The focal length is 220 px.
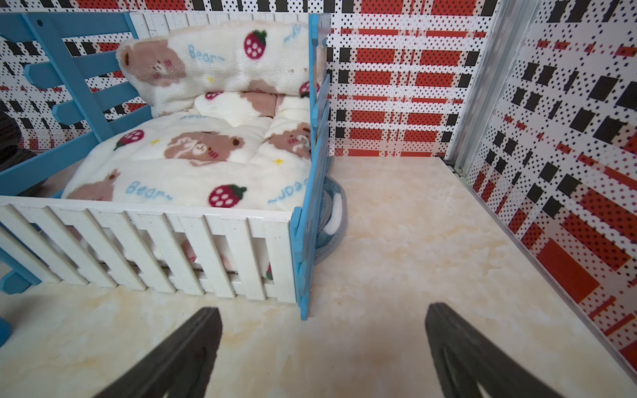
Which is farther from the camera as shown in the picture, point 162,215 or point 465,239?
point 465,239

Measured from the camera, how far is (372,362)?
184 mm

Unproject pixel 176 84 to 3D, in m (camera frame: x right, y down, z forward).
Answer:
(-0.212, -0.152, 0.328)

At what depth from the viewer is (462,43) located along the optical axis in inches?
15.24

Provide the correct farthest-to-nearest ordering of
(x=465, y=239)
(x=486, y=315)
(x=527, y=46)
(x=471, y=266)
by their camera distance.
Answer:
(x=527, y=46)
(x=465, y=239)
(x=471, y=266)
(x=486, y=315)

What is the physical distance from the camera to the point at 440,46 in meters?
0.391

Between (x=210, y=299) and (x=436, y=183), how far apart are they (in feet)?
1.230

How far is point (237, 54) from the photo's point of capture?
297 millimetres

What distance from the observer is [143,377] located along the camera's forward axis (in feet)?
0.196

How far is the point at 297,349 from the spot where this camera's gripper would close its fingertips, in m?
0.121

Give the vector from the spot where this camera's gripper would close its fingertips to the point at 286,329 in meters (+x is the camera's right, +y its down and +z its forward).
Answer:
(-0.031, 0.063, 0.107)

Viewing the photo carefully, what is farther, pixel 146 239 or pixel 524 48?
pixel 524 48

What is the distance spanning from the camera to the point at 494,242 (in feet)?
0.943

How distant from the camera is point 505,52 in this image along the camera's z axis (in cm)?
36.9

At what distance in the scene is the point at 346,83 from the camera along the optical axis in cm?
43.0

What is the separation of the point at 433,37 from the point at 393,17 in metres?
0.078

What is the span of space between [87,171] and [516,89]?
2.043 feet

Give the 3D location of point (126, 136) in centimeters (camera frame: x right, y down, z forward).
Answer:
(-24.9, -7.1, 28.6)

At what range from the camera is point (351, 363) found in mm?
183

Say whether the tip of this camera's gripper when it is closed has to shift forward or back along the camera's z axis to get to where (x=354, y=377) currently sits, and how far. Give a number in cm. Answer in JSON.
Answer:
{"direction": "forward", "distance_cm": 8.0}

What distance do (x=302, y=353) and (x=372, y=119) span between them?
0.403 meters

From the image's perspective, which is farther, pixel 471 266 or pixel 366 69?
pixel 366 69

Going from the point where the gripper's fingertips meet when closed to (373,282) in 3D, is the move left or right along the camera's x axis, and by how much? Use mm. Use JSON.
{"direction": "right", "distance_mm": 56}

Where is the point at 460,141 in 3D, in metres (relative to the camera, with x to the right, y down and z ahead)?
(0.293, -0.106, 0.469)

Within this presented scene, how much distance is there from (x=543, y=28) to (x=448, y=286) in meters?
0.376

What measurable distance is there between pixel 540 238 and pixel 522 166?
106mm

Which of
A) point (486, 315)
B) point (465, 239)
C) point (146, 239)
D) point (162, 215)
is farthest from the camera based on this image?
point (465, 239)
